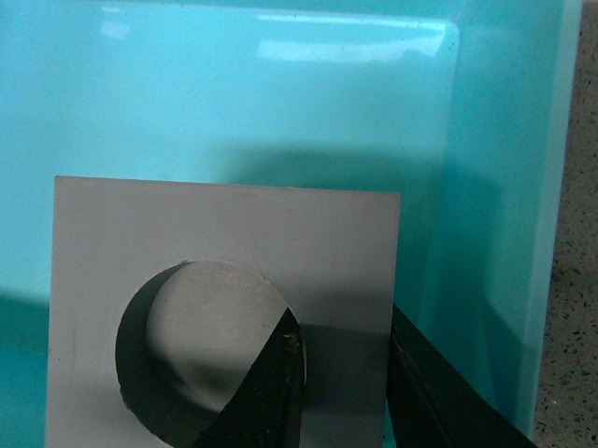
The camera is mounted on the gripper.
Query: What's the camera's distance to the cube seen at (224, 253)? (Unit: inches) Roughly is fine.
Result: Approximately 4 inches.
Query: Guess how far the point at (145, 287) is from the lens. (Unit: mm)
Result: I'd say 95 millimeters.
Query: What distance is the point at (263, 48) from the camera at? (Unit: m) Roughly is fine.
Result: Looks like 0.21 meters.
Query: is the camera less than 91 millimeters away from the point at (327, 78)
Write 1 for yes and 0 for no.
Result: 0
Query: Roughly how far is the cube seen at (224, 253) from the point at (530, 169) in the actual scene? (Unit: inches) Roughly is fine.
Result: Approximately 3 inches.
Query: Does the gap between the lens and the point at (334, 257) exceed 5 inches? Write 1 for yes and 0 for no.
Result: 0
